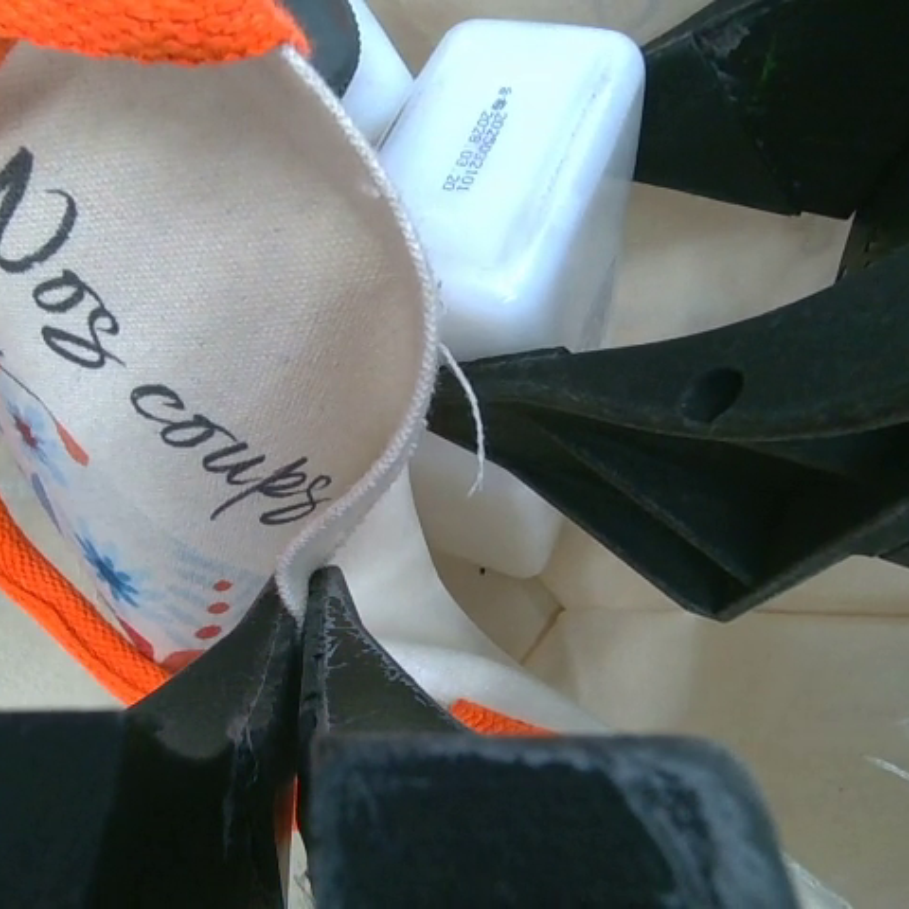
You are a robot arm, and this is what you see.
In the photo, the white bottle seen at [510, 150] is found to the right of the gripper.
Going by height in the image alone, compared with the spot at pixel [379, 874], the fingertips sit higher.
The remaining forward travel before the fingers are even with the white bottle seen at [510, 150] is 5 cm.
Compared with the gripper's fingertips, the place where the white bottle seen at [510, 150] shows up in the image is higher.
